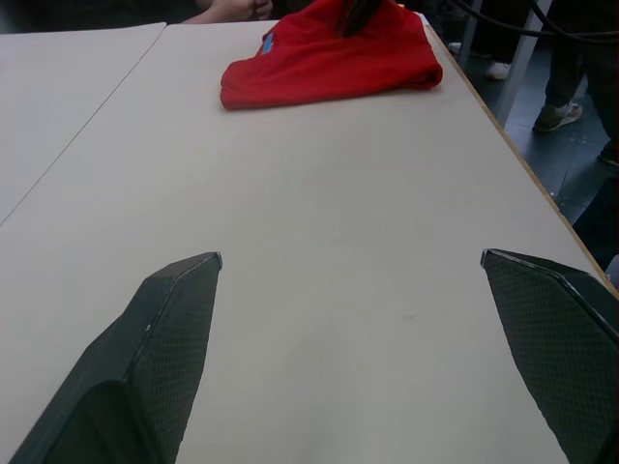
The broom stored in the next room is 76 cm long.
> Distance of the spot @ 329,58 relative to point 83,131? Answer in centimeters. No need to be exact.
27
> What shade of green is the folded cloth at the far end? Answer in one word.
Red
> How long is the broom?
76 cm
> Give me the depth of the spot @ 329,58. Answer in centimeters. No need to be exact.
43
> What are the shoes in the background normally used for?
Protecting feet while walking
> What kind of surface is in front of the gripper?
It is a smooth, pale tabletop.
